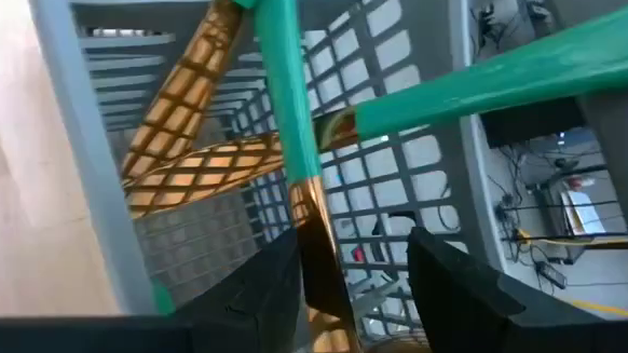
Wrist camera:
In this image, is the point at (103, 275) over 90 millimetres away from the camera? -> Yes.
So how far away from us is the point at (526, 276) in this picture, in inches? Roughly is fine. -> Close to 77 inches.
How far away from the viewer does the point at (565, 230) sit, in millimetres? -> 2123 millimetres, roughly.
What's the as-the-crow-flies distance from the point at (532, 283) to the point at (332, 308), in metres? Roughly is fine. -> Looks like 2.35 metres.
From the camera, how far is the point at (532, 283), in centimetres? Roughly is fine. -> 199 centimetres from the camera.
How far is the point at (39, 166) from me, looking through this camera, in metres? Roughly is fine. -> Approximately 0.17 metres.
